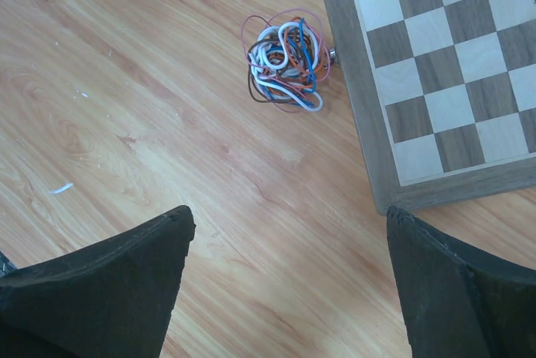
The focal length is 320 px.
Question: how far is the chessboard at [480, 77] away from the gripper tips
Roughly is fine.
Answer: 19 cm

